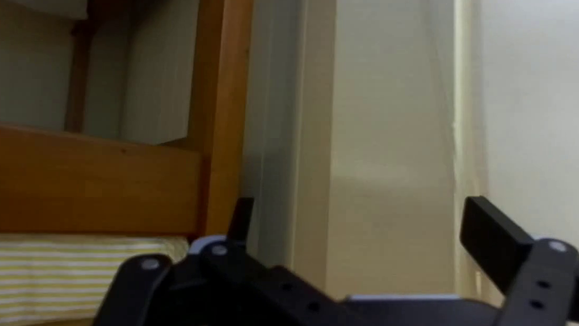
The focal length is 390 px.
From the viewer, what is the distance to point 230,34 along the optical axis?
467 millimetres

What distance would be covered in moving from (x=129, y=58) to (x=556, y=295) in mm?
1659

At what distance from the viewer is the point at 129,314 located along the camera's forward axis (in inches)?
3.47

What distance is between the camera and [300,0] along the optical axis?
55.7cm

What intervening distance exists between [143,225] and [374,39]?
312mm

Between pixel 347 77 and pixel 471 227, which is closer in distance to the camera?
pixel 471 227

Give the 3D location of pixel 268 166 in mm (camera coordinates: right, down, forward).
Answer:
(-31, 5, 563)

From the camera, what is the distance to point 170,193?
0.42 metres

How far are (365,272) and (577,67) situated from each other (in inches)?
9.41

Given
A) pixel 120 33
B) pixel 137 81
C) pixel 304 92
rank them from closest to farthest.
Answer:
pixel 304 92 → pixel 137 81 → pixel 120 33

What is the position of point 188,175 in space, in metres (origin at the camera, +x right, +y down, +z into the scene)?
(-0.114, 0.014, 0.432)

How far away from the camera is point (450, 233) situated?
315 millimetres

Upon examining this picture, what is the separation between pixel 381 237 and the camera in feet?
1.20

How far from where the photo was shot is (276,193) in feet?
1.77

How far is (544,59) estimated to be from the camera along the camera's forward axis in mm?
293

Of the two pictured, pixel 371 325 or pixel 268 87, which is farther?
pixel 268 87

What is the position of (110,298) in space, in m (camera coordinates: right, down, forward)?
(-0.043, 0.033, 0.094)

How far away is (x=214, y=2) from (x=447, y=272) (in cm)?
40.5

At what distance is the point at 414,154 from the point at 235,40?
256mm

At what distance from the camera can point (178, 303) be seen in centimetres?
11.1

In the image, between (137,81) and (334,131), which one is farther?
(137,81)

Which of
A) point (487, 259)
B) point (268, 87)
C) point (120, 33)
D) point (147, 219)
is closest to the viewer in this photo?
point (487, 259)

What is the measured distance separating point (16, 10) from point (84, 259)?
138.0 centimetres
